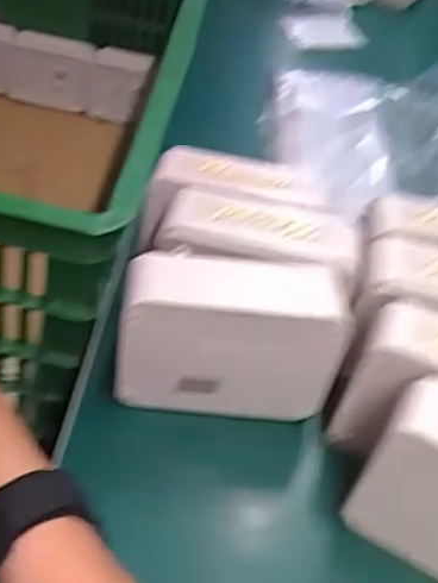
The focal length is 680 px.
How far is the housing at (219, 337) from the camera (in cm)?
42.0
